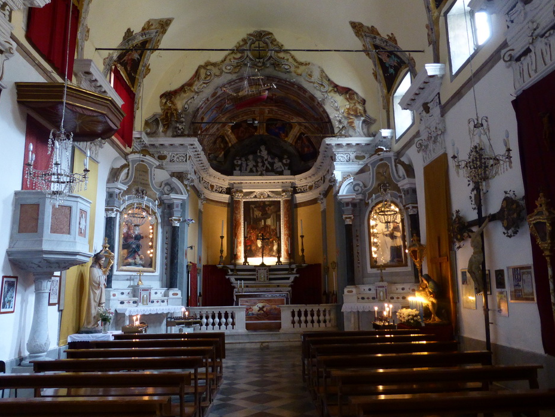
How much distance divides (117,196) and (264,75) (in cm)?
687

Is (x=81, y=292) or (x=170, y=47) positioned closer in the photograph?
(x=81, y=292)

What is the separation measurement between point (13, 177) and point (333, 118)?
10.7m

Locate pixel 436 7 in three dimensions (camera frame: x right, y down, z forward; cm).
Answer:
(345, -436, 1024)

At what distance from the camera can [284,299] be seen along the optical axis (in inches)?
639

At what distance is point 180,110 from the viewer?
15.7 metres

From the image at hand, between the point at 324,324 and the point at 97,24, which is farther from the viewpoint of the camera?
the point at 324,324

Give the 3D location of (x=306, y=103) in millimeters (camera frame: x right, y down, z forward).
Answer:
(1066, -3828, 17169)

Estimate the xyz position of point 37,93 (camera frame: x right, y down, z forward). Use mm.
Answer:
(-3697, -1766, 7238)

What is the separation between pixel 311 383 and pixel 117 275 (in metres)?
7.80

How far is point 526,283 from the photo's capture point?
23.1ft

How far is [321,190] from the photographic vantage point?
60.8ft

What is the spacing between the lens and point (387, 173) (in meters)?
13.8

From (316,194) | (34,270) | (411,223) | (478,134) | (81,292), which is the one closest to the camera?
(34,270)

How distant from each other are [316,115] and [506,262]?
35.5 ft

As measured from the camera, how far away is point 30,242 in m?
6.98

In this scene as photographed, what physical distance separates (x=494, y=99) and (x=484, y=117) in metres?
0.42

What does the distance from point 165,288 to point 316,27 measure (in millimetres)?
9173

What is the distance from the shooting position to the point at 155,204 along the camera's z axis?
14143mm

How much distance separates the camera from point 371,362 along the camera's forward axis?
17.1 ft

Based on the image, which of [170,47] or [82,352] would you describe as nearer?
[82,352]

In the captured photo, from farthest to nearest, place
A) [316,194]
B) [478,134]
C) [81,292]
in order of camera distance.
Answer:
[316,194], [81,292], [478,134]

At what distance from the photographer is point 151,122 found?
15401 mm
